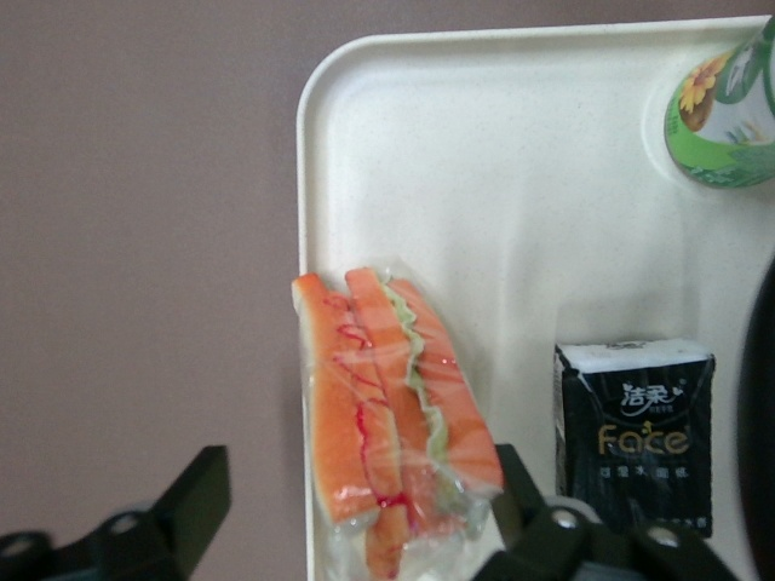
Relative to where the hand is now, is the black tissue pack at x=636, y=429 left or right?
right
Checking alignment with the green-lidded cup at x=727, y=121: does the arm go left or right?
right
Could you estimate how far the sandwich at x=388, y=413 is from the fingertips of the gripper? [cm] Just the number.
4
